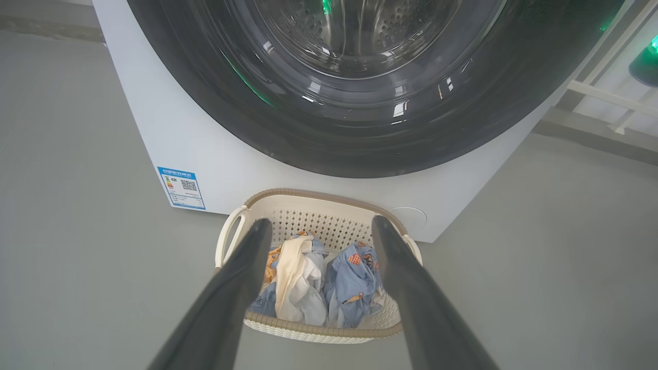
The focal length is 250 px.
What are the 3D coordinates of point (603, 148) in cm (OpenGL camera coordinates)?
(125.2, 14.2, -109.8)

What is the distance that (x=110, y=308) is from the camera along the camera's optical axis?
39.2cm

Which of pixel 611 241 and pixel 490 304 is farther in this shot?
pixel 611 241

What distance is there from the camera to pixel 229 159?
0.417 meters

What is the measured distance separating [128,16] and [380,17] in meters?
0.288

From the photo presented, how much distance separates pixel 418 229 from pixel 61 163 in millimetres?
825

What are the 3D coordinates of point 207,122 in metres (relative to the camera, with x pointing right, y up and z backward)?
(-0.174, 0.082, -0.365)

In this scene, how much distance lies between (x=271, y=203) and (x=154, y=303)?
24.9cm

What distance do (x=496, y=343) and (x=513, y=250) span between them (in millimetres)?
253

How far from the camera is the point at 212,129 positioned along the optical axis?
1.225 feet

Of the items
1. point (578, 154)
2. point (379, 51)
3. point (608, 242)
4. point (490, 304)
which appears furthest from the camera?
point (578, 154)

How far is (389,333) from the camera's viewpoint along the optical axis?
1.064 feet

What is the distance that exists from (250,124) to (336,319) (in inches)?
12.79

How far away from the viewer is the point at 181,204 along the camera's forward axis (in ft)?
1.659

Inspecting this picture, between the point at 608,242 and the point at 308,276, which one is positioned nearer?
the point at 308,276

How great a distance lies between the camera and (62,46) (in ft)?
2.892

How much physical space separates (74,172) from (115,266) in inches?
11.29

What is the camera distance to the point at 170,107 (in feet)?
1.148

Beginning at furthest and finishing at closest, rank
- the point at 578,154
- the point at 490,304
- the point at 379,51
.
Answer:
1. the point at 578,154
2. the point at 490,304
3. the point at 379,51

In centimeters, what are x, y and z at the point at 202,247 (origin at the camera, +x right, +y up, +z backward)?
(-24.3, -13.3, -49.0)

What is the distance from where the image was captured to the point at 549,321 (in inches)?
19.92

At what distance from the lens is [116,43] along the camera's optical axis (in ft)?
0.965

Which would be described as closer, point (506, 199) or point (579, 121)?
point (506, 199)
